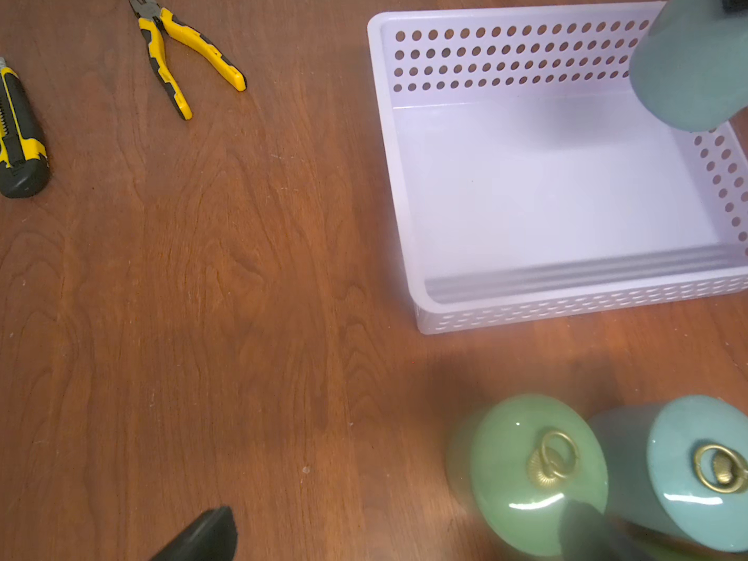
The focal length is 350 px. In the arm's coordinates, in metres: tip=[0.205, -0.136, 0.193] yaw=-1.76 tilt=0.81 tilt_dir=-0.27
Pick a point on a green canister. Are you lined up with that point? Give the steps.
Green canister: at (525, 458)
Where the gripper would land, going straight down: (383, 470)
Gap right in the image ≈ 0.073 m
Gap up in the image ≈ 0.010 m
Image right, in the arm's axes = (cos(yaw), sin(yaw)) = (cos(-1.76), sin(-1.76)) = (-0.188, -0.982)
Image up, in the arm's axes = (-sin(yaw), cos(yaw)) = (0.982, -0.188)
Move = gap right × image right + gap up × image up = 0.073 × (-0.188, -0.982) + 0.010 × (0.982, -0.188) = (-0.004, -0.074) m
New position = tip + move = (0.205, -0.136) + (-0.004, -0.074) = (0.201, -0.210) m
Length of the move = √((-0.004)² + (-0.074)²) = 0.074 m
Lined up (within 0.02 m)? 0.074 ≥ 0.02, so no
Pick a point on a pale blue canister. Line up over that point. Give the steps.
Pale blue canister: at (693, 462)
Where the gripper would land, going straight down: (383, 470)
Gap right in the image ≈ 0.170 m
Gap up in the image ≈ 0.007 m
Image right, in the arm's axes = (cos(yaw), sin(yaw)) = (cos(-1.76), sin(-1.76)) = (-0.188, -0.982)
Image up, in the arm's axes = (-sin(yaw), cos(yaw)) = (0.982, -0.188)
Move = gap right × image right + gap up × image up = 0.170 × (-0.188, -0.982) + 0.007 × (0.982, -0.188) = (-0.025, -0.168) m
New position = tip + move = (0.205, -0.136) + (-0.025, -0.168) = (0.180, -0.304) m
Length of the move = √((-0.025)² + (-0.168)²) = 0.170 m
Lined up before the move (within 0.02 m)? 0.170 ≥ 0.02, so no
